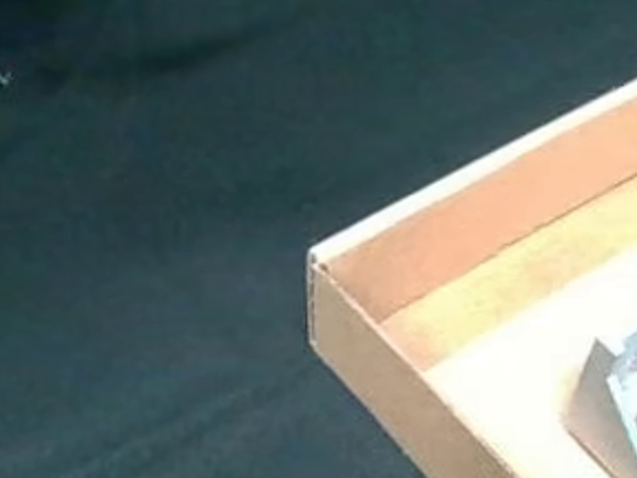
Input: The spot at pixel (x=452, y=452) and the spot at pixel (x=443, y=23): which one is nearer to the camera?
Output: The spot at pixel (x=452, y=452) sits closer.
Input: camera to the spot at pixel (x=129, y=91) distance pls
[cm]
Output: About 34.1 centimeters from the camera.
Input: Tell me how far into the scene the spot at pixel (x=476, y=386) sits, measured from the camera. [cm]
Output: 25.1 centimeters.
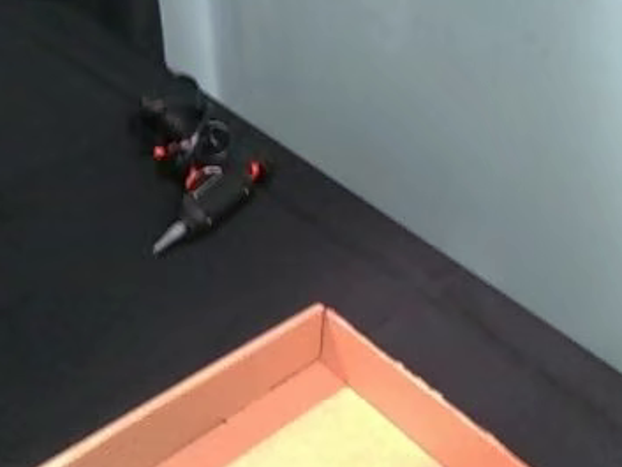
Input: The spot at pixel (x=215, y=27) and the spot at pixel (x=210, y=240): which one is nearer to the camera?
Output: The spot at pixel (x=210, y=240) sits closer.
Input: camera to the spot at pixel (x=536, y=55) distance pls
[cm]
Output: About 67.0 centimeters from the camera.
Input: Tell me how far into the scene the spot at pixel (x=418, y=87) sits, measured from the camera. [cm]
Output: 80.9 centimeters.
